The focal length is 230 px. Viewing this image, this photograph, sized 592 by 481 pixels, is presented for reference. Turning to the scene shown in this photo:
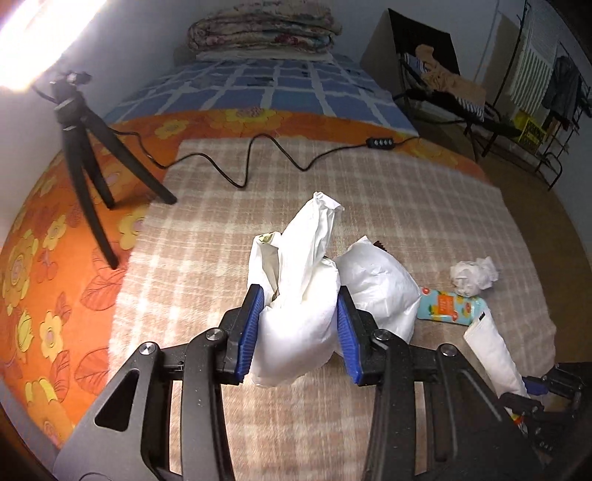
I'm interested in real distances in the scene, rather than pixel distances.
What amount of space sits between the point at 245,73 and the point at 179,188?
2.205 feet

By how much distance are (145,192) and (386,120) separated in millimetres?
561

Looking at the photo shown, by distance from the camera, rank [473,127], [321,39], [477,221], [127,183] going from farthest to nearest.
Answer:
[473,127] > [321,39] > [477,221] > [127,183]

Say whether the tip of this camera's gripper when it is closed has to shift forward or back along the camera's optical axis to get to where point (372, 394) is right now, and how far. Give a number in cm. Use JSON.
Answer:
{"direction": "forward", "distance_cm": 2.0}

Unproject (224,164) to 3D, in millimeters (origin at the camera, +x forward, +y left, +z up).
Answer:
(288, 98, 94)

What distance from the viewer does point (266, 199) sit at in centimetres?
25.9

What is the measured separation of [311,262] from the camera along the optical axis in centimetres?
11.1

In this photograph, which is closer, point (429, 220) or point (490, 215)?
point (429, 220)

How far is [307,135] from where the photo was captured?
1.208ft

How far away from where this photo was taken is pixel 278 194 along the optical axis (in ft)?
0.874

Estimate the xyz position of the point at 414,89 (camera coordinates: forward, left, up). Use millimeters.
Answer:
(829, -565, 696)

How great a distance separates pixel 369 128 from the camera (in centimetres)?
42.0

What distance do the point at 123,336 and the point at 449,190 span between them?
0.494m

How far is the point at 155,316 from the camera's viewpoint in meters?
0.169

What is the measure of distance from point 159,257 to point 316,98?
553 mm

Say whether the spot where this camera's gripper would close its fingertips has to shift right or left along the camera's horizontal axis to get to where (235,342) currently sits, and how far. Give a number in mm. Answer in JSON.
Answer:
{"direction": "left", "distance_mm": 21}

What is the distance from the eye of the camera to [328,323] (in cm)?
10.2

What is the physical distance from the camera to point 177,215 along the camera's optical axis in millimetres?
234

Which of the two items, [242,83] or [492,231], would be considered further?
[242,83]

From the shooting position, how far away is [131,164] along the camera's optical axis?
179mm

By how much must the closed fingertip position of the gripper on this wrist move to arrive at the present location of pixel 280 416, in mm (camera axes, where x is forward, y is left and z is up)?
(5, 13, -108)

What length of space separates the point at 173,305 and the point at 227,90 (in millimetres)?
615

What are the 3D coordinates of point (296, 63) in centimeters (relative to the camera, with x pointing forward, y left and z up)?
(81.4, 0.2, 76.3)

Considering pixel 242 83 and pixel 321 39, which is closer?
pixel 242 83

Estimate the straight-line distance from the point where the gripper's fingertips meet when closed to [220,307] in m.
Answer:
0.090

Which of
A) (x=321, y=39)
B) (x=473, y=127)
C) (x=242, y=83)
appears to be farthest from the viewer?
(x=473, y=127)

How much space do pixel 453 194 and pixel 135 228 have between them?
47.9 centimetres
